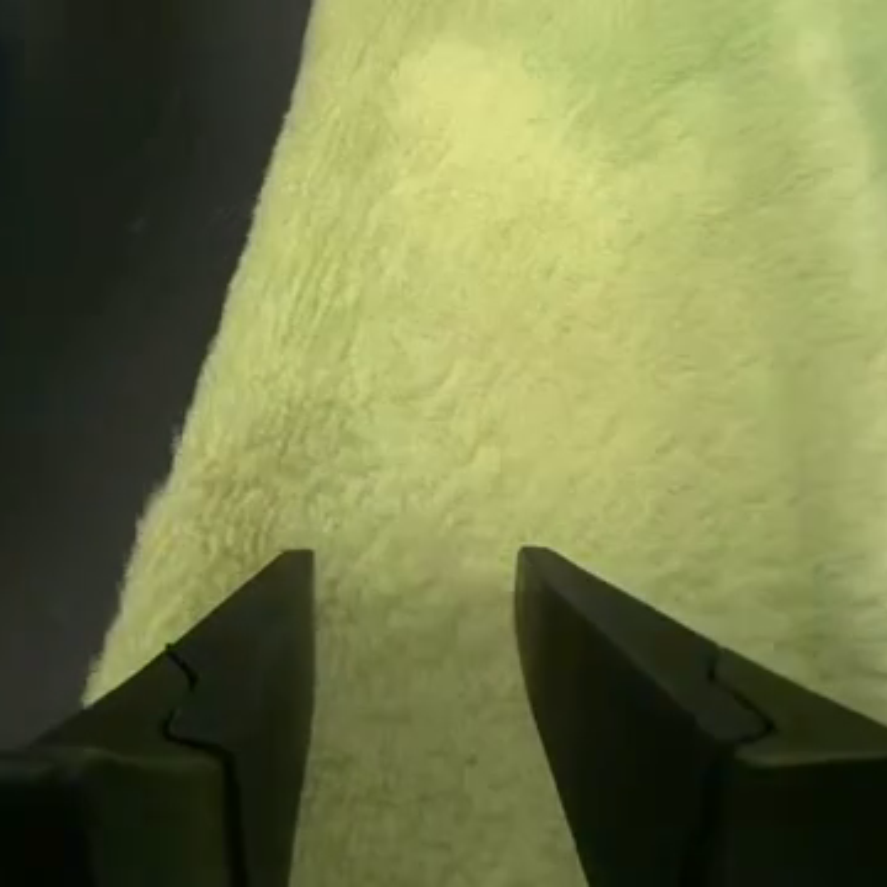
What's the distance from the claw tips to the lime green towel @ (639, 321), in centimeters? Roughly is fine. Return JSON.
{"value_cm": 6}
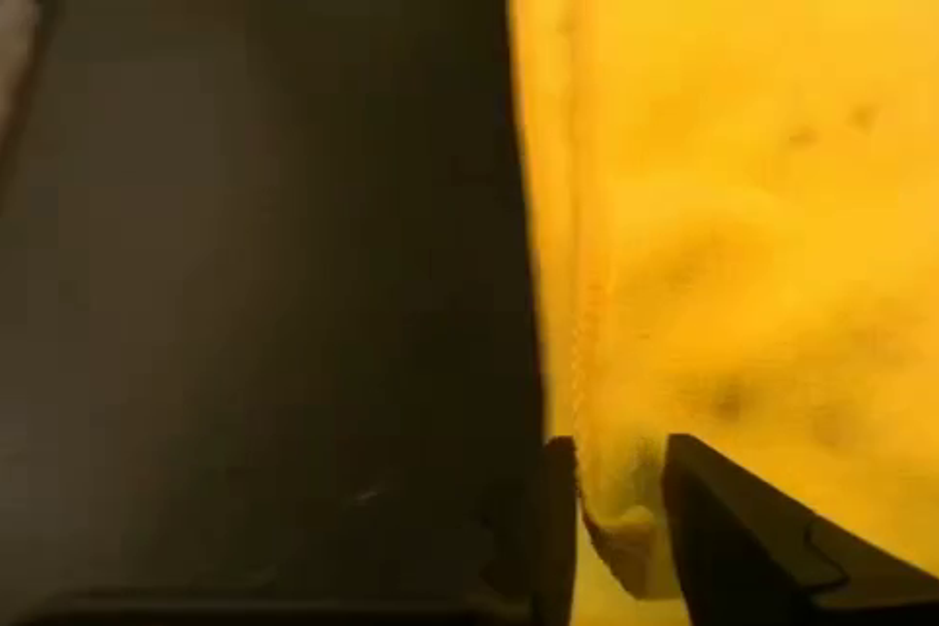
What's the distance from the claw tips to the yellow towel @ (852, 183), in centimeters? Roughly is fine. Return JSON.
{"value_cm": 8}
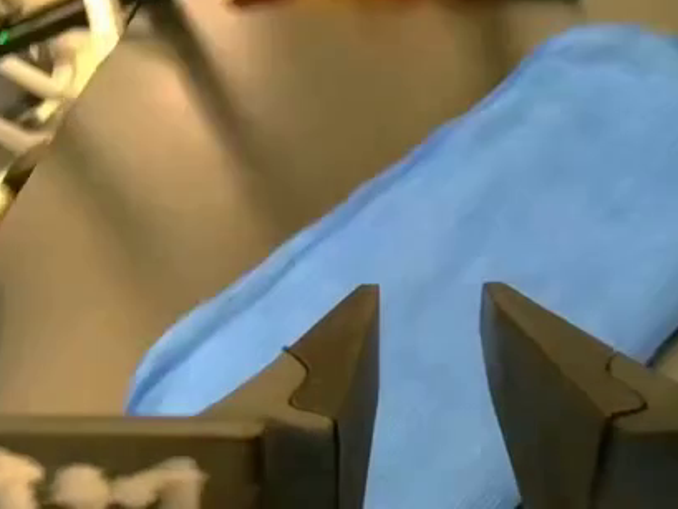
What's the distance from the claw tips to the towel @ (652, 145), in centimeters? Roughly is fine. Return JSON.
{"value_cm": 15}
